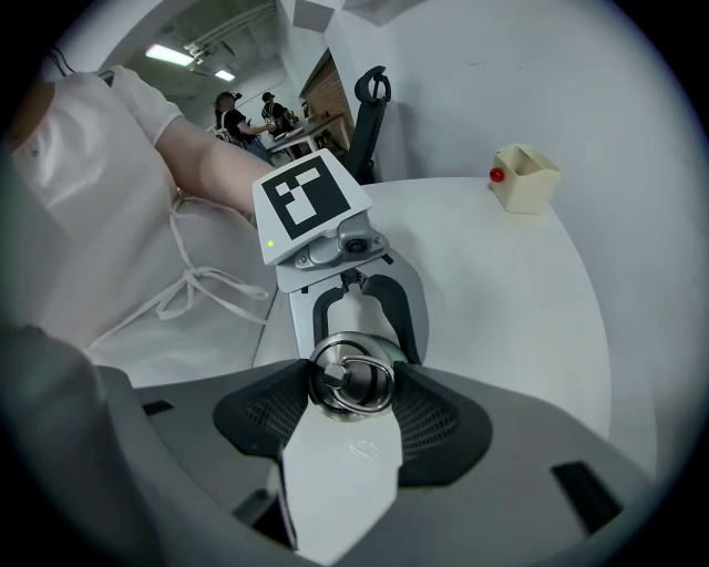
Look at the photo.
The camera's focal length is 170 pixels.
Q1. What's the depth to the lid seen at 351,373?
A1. 9.2 centimeters

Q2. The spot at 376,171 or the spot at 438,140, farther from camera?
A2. the spot at 376,171

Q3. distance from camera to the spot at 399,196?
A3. 37.4 centimeters

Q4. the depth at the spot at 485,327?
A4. 19.1 centimeters

